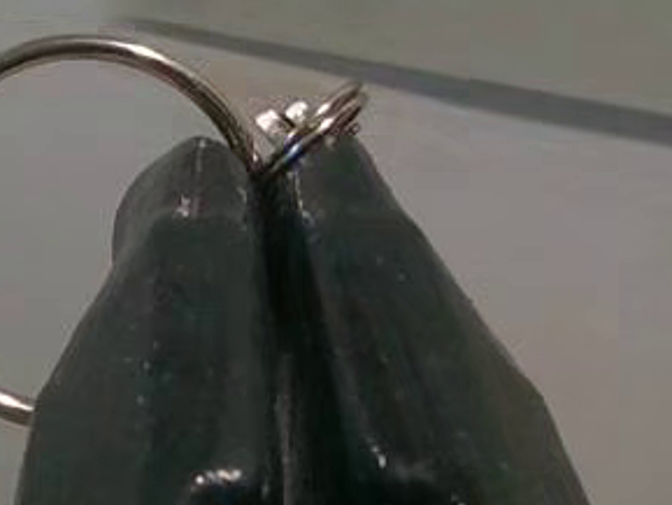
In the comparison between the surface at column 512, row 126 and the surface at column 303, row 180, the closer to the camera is the surface at column 303, row 180.
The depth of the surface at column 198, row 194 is 83 millimeters.
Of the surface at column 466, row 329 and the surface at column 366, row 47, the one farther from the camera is the surface at column 366, row 47.
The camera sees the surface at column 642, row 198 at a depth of 351 millimeters.
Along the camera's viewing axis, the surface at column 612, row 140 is 345 millimeters out.
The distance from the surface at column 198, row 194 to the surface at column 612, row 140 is 286 millimeters.
